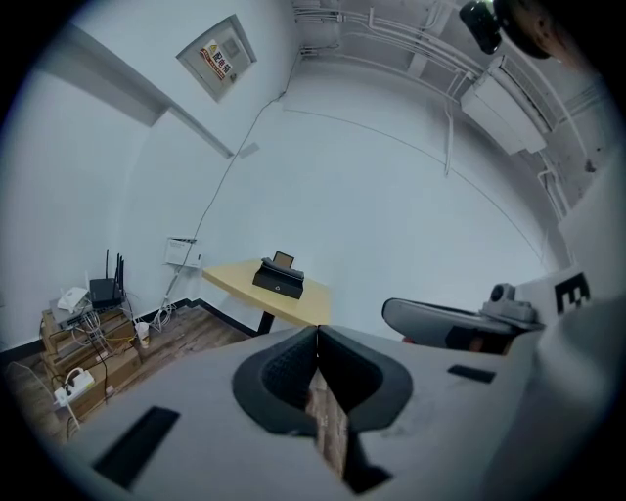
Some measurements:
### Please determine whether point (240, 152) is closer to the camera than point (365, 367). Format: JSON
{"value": false}

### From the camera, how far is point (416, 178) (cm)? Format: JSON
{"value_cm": 102.8}

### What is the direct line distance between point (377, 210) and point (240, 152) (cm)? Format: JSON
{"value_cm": 124.9}

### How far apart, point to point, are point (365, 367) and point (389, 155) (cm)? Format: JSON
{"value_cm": 144.1}

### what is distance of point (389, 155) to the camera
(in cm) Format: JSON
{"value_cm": 104.0}

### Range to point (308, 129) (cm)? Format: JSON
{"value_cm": 108.8}

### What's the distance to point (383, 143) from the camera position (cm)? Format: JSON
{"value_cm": 104.0}

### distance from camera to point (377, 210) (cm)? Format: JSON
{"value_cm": 106.6}

